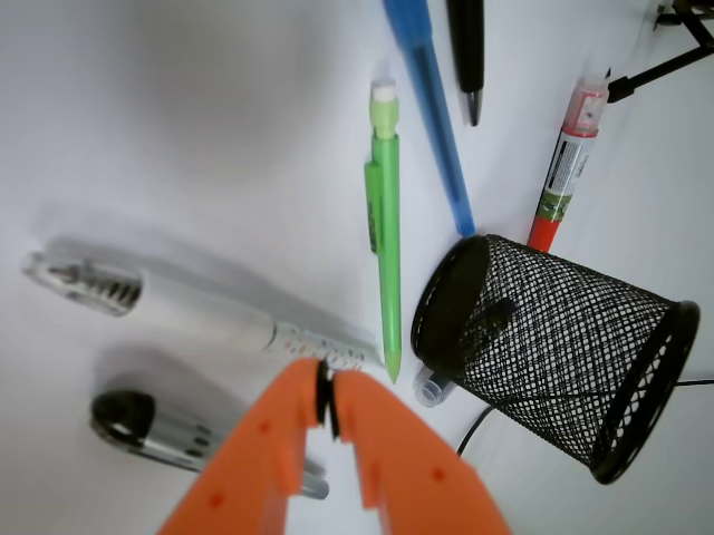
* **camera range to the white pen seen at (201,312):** 82mm
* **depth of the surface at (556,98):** 230mm
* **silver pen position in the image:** (167,424)
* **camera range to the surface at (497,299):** 181mm
